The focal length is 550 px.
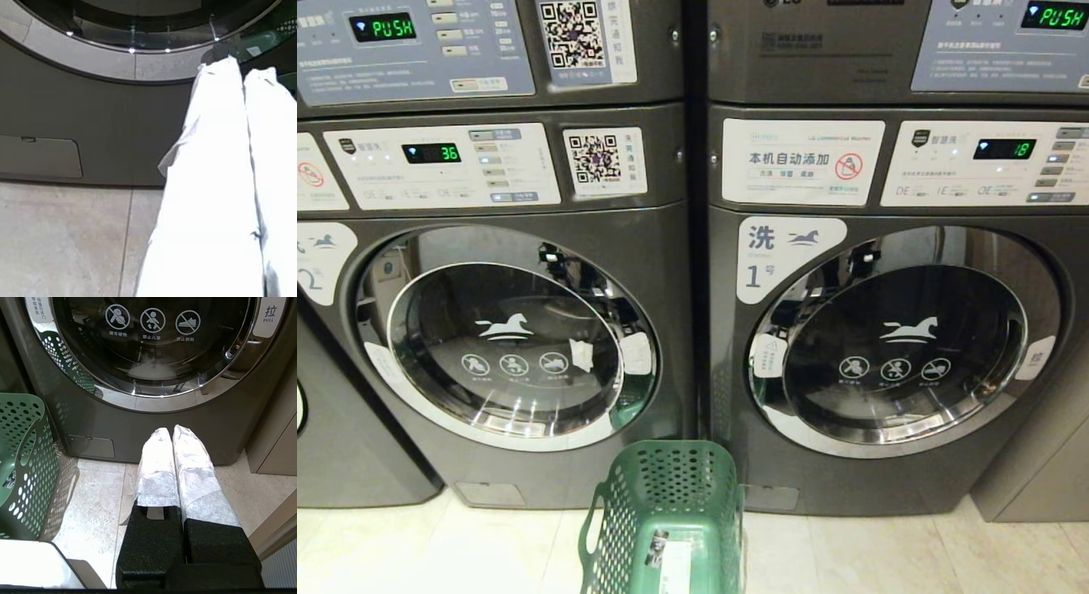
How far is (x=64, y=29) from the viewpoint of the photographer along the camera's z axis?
72.3cm

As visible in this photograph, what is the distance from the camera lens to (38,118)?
880mm

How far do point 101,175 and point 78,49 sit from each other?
313 mm

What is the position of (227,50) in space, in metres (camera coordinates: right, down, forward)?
(0.107, -0.134, 0.738)

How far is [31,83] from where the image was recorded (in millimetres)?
818

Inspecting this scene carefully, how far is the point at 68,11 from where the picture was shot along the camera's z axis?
717 millimetres

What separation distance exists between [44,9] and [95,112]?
20.3 cm

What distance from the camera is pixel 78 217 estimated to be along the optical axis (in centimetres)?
100.2

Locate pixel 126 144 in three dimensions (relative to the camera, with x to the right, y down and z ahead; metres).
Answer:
(-0.038, -0.007, 0.922)

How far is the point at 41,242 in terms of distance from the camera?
3.193 ft

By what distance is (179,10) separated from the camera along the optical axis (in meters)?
0.711

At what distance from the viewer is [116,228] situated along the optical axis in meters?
0.991

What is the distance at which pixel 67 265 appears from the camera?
948mm

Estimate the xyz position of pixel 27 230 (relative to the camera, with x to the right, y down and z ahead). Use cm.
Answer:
(-21.3, 14.4, 98.7)
